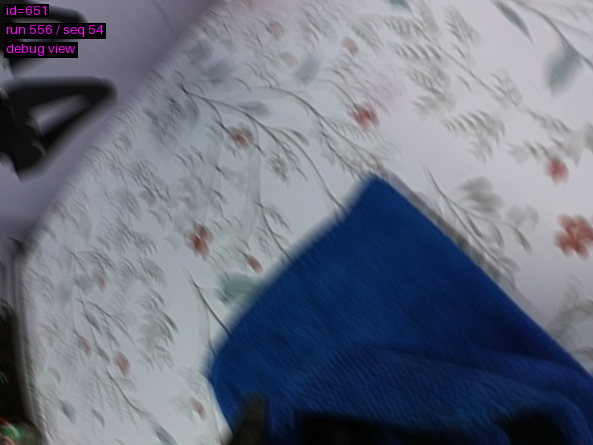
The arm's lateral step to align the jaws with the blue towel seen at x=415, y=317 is 0.049 m to the right.
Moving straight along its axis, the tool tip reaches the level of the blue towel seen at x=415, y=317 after 0.052 m.
